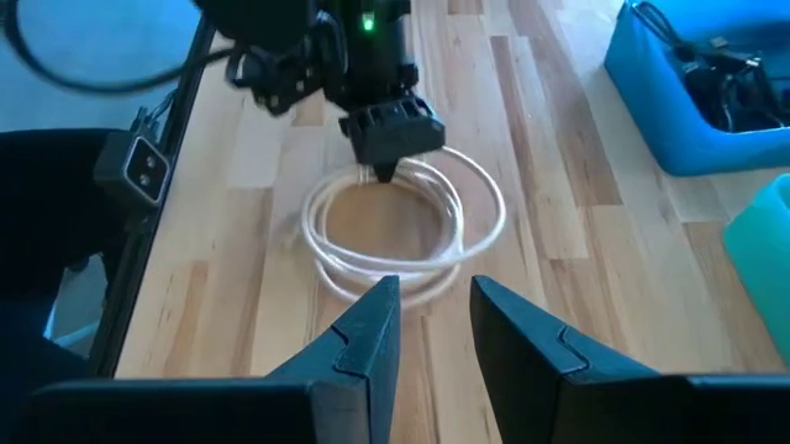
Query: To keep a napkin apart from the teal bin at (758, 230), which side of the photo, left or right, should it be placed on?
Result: left
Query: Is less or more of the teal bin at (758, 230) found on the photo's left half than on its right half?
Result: less
